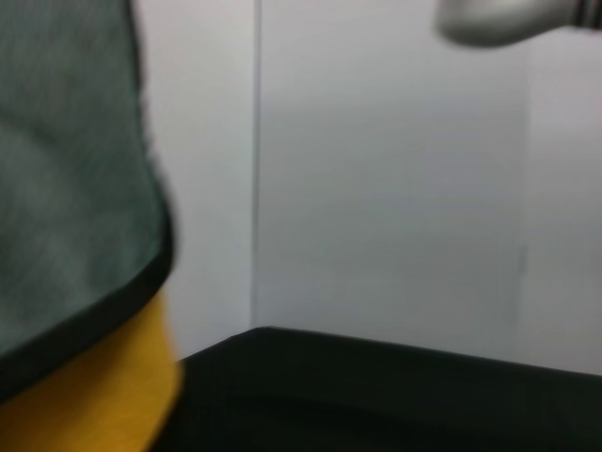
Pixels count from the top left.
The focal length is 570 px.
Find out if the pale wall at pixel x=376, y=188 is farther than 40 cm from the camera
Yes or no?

Yes

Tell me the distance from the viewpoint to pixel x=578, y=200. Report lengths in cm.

71.9

